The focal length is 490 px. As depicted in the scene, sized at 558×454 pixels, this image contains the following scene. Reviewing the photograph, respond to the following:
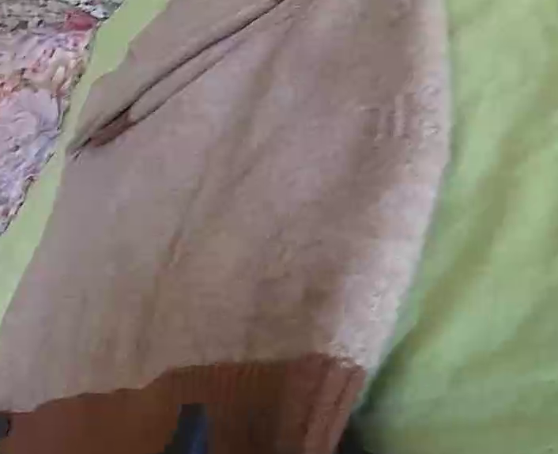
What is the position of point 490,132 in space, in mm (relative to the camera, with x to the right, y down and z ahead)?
(57, -27, 122)

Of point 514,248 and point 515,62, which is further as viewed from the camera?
point 515,62

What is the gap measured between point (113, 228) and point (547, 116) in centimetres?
28.7

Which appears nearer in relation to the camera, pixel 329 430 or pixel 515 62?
pixel 329 430

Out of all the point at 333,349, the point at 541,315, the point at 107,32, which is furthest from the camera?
the point at 107,32

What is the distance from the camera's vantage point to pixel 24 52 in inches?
32.48

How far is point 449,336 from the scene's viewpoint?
0.099m

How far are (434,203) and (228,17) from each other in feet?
1.129

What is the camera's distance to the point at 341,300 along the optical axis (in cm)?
11.8

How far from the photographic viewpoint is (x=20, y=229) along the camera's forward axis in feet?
2.142

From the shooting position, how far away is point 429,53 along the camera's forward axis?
0.154 metres

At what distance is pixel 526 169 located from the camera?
106 millimetres

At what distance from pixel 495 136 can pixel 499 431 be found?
2.96 inches

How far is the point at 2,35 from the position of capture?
0.857 meters

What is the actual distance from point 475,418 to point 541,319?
0.024 m

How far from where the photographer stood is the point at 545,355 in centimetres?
8.1

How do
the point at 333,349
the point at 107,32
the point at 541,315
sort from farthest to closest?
1. the point at 107,32
2. the point at 333,349
3. the point at 541,315

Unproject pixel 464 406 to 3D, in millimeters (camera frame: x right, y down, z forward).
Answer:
(38, 35, 89)

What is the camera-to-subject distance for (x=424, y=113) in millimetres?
137

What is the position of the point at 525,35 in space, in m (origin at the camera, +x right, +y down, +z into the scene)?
(0.077, -0.062, 0.130)

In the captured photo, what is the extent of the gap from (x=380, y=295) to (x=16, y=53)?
0.966 meters

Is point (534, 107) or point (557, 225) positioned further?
point (534, 107)
